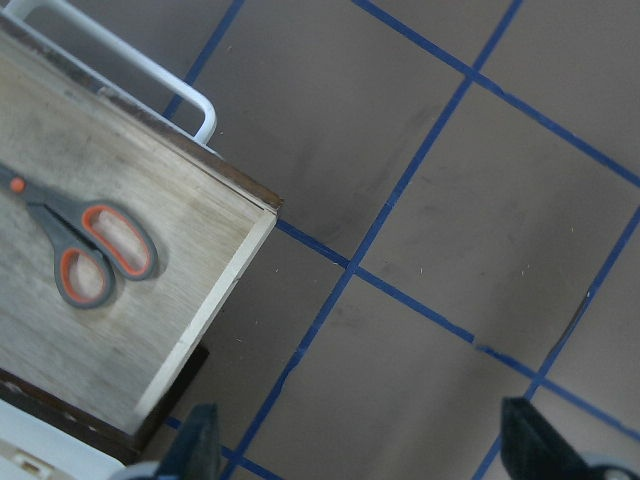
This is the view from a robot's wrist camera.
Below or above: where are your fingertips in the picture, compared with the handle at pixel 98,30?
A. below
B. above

A. below

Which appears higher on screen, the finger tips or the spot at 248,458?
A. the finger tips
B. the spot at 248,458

A. the finger tips

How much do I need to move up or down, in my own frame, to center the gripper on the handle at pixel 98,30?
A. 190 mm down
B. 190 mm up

B. 190 mm up

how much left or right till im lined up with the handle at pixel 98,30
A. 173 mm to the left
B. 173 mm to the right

A. 173 mm to the left

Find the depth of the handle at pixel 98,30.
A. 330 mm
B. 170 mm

A. 330 mm

